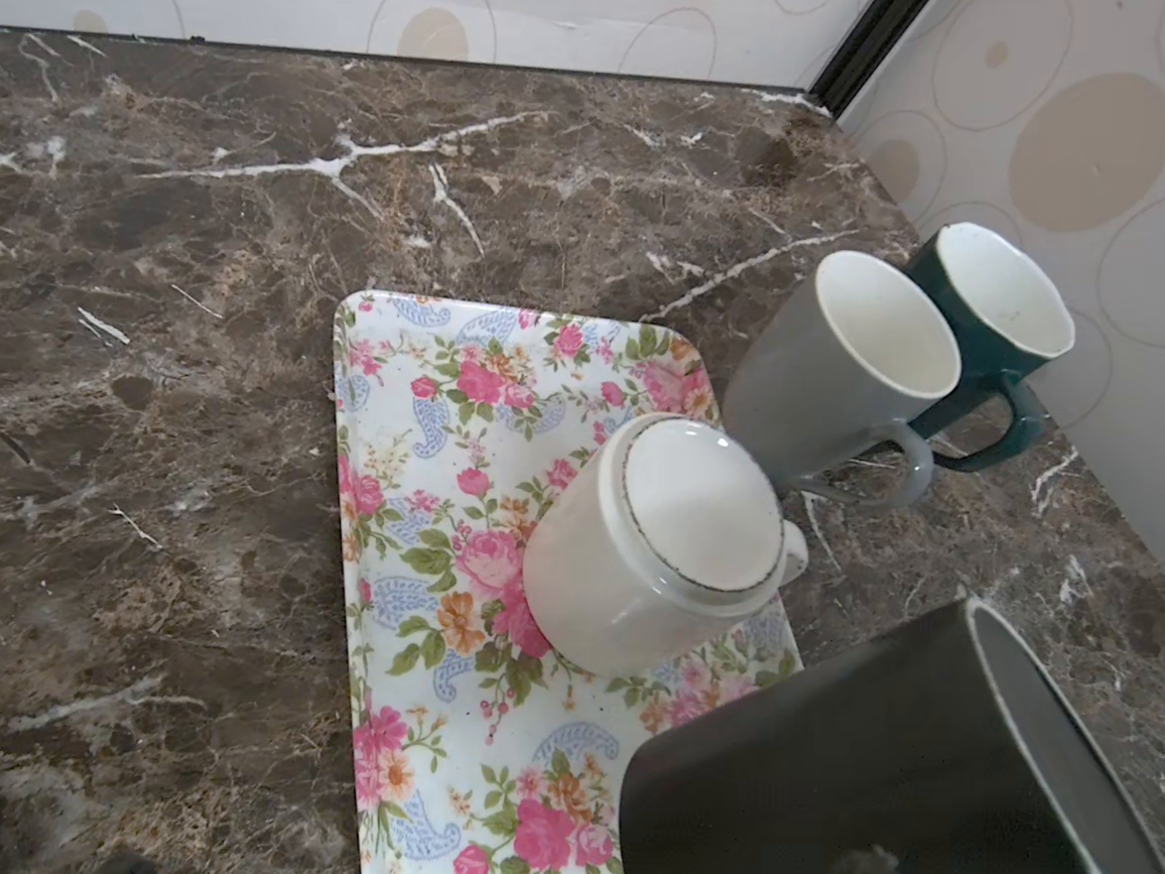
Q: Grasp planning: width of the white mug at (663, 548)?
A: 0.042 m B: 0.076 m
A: B: 0.076 m
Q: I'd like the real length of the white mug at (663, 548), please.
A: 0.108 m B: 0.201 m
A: A: 0.108 m
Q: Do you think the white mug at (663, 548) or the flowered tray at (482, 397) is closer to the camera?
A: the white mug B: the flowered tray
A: A: the white mug
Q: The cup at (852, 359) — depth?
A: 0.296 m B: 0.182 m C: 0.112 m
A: A: 0.296 m
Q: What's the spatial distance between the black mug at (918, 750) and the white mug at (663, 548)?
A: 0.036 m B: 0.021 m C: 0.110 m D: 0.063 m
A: C: 0.110 m
